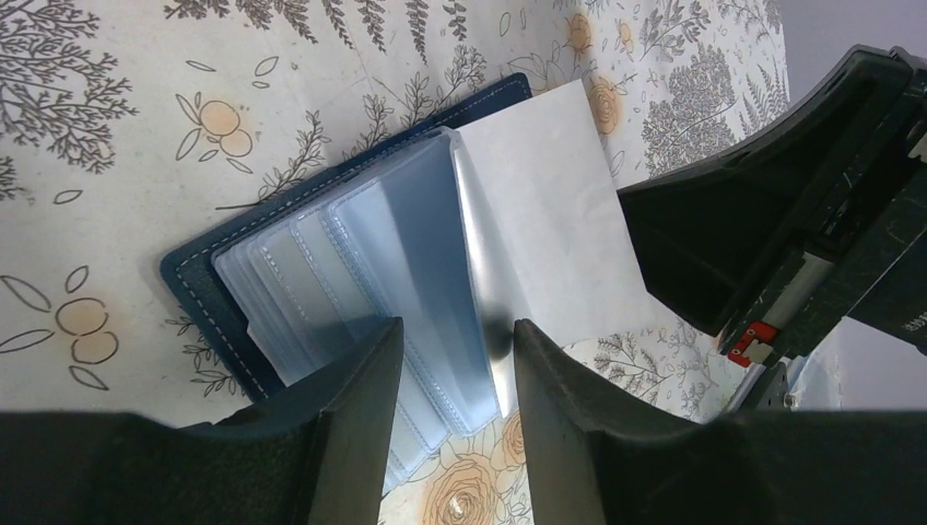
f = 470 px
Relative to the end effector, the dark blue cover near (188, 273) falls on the left.
